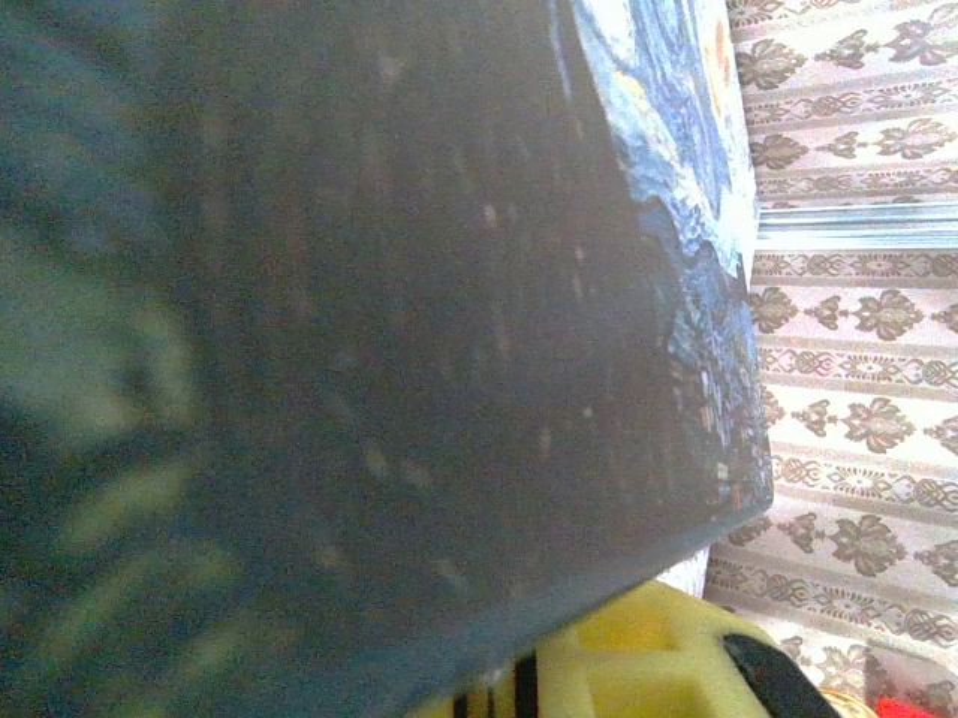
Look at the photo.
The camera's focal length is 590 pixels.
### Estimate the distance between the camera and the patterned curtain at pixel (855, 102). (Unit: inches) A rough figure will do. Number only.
23

